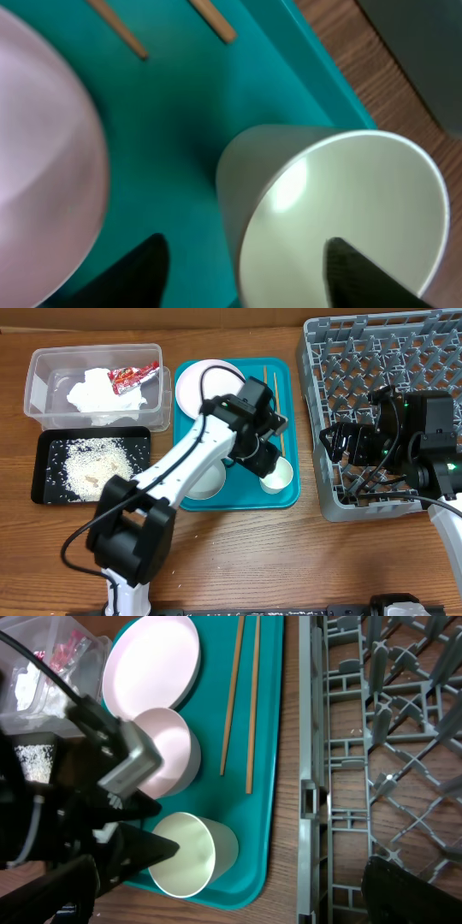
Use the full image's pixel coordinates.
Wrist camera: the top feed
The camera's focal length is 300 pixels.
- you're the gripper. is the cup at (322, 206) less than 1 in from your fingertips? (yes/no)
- No
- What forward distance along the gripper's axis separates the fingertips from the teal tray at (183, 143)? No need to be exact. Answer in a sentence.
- Moving straight along its axis, the tool tip reaches the level of the teal tray at (183, 143) after 7 cm.
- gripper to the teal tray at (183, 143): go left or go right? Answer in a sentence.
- With the gripper as reference, the teal tray at (183, 143) sits to the left.
